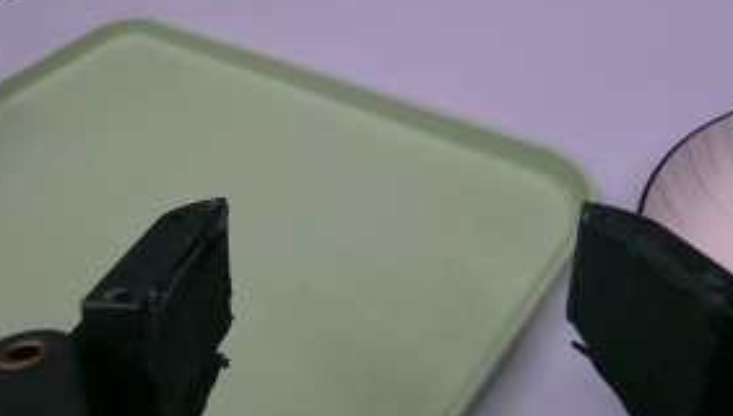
Q1. Between point (703,6) and point (97,211), how far is it, in centimeters?
A1. Looks like 35.5 cm.

Q2. Please report the distance between the lens and point (344,6). In centimeters, please.
A2. Its depth is about 40.0 cm.

Q3. Compared with point (97,211), is point (437,50) closer to the camera? (Y/N)
A3. N

Q4. closer to camera: point (697,71) or point (417,63)?
A4. Pretty sure it's point (697,71).

Q5. Along the viewing direction, how far away is point (703,6), in centimeters?
A5. Approximately 32.8 cm.

Q6. How far is point (172,105) from where the picture was taken, in centimeters?
A6. It's roughly 34.2 cm from the lens.

